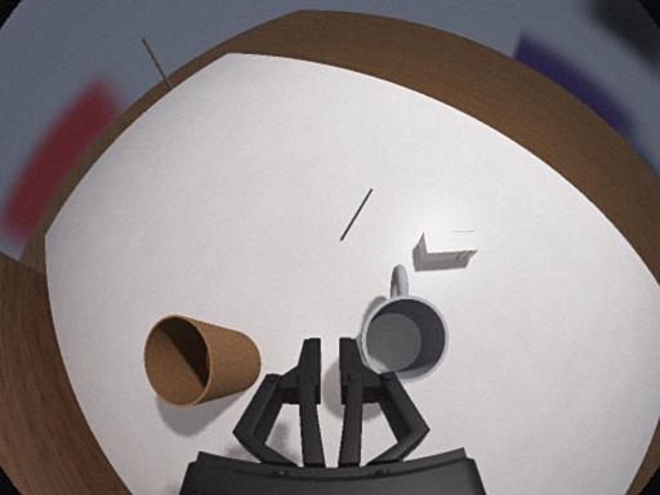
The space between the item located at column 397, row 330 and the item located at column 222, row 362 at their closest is 11 centimetres.
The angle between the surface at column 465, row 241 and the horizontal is 0°.
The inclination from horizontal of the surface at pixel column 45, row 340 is 90°.
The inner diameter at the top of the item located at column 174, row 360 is 7 centimetres.
